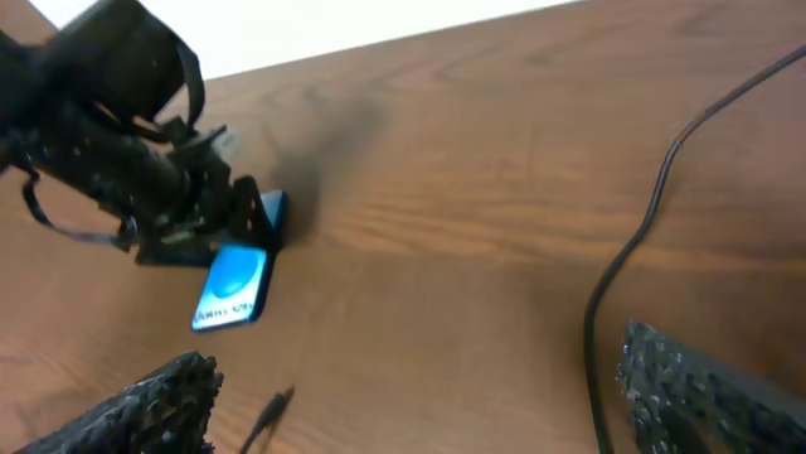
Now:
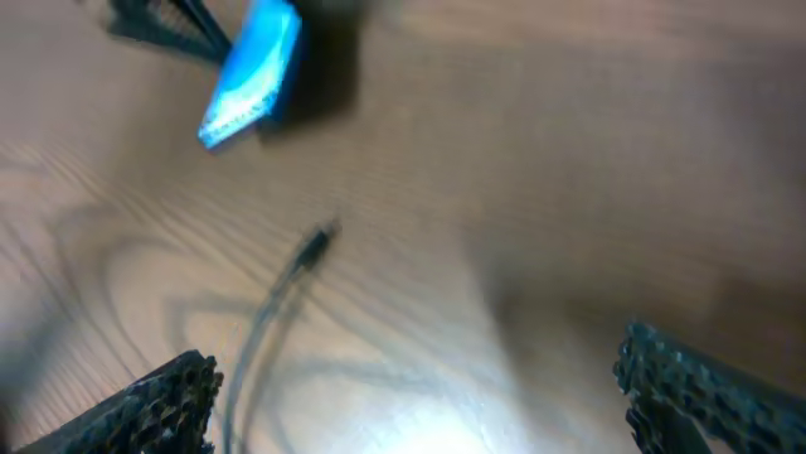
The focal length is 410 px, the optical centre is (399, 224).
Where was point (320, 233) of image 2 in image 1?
[281, 397]
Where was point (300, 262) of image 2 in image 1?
[264, 423]
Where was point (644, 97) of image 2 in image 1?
[486, 290]
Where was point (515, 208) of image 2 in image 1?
[415, 368]
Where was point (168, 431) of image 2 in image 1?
on the gripper
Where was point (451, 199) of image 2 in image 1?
[373, 365]
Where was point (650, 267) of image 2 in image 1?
[497, 402]
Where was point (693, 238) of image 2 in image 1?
[519, 380]
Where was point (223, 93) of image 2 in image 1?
[209, 295]
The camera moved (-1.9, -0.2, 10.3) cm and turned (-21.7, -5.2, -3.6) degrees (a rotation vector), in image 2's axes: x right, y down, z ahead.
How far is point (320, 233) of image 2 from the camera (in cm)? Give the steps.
Same point in image 1: (281, 397)
Lens distortion: small
Corrected for the turn = (281, 397) rotated by (21.7, 5.2, 3.6) degrees = (323, 225)
Parallax in y = 225 - 233 = -8 px, too small to triangulate
Estimated depth ≈ 23.1 cm
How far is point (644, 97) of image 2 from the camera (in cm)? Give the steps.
Same point in image 1: (486, 290)
Lens distortion: small
Corrected for the turn = (486, 290) rotated by (21.7, 5.2, 3.6) degrees = (528, 139)
Parallax in x = 528 - 644 = -116 px
Pixels from centre = 528 - 399 = 129 px
Depth = (focal length · move right - pixels from centre · move ahead) / parallax = (410 · (-1.9) - 129 · 10.3) / (-116) = (-779 - 1328.7) / (-116) = -2107.7 / (-116) = 18.2 cm
